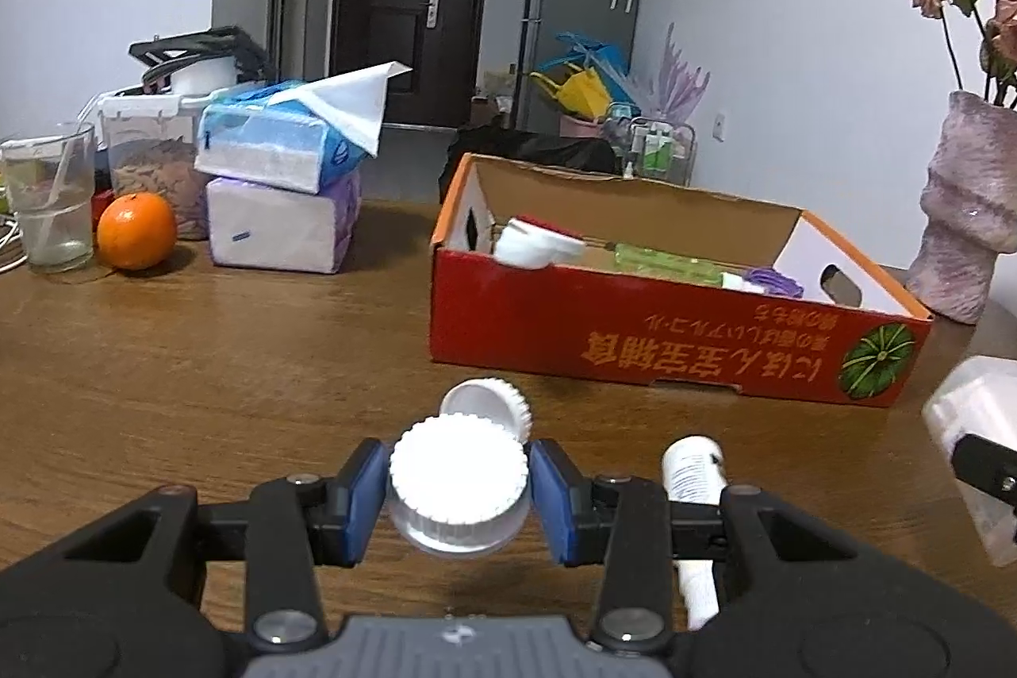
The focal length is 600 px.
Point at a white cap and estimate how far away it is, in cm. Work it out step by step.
Position in the image: (457, 471)
Endpoints: (390, 485), (527, 485)
Apparent size = 527 - 390 = 137 px
Actual size ~ 3.1 cm
Depth = focal length * actual size / apparent size = 600 * 3.1 / 137 = 13.6 cm
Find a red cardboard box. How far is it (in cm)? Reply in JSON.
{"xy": [589, 321], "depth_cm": 32.6}
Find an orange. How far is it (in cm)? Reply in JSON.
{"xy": [136, 228], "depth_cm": 39.7}
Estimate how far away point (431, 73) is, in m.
4.566
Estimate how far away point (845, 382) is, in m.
0.332
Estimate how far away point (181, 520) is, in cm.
8.2
